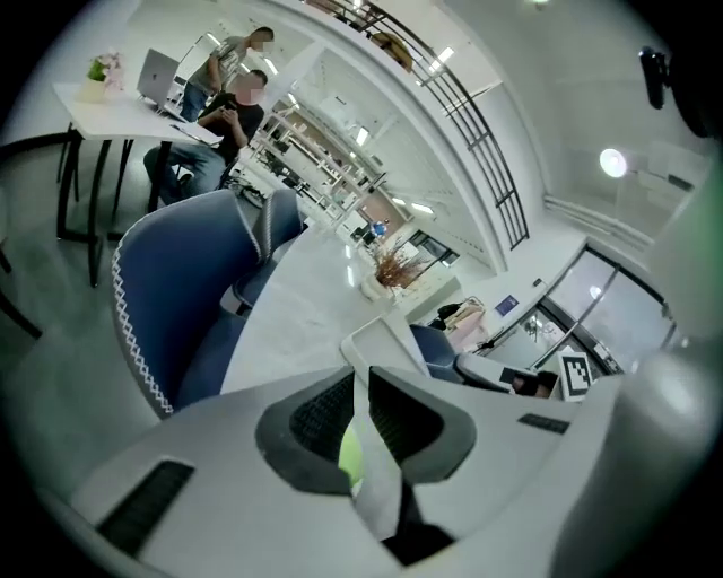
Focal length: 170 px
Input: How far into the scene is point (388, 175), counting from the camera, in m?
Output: 2.217 metres
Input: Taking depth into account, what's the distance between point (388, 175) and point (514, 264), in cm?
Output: 349.8 centimetres
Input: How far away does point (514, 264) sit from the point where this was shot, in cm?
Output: 315.6 centimetres
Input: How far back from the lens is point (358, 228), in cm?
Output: 541.8 centimetres
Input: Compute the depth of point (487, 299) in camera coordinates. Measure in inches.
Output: 130.2 inches
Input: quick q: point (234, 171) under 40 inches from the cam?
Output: no
